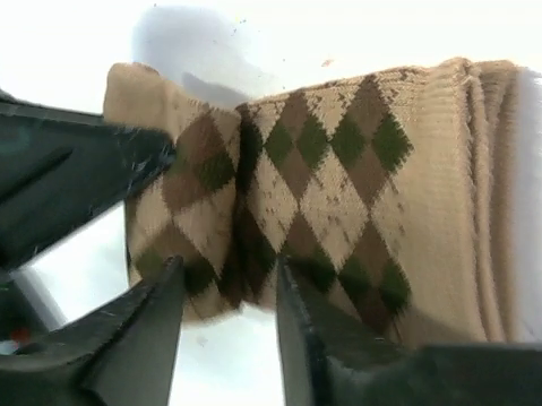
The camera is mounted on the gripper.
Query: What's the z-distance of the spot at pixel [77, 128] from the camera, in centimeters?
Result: Around 14.6 cm.
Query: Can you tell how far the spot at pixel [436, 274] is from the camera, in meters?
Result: Maybe 0.109 m.
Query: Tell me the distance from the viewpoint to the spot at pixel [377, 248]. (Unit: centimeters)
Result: The spot at pixel [377, 248] sits about 12.5 cm away.
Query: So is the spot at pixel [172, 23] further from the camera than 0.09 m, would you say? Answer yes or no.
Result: Yes
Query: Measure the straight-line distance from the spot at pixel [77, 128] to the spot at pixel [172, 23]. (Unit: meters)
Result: ~0.079 m
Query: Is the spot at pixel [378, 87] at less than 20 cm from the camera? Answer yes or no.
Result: Yes
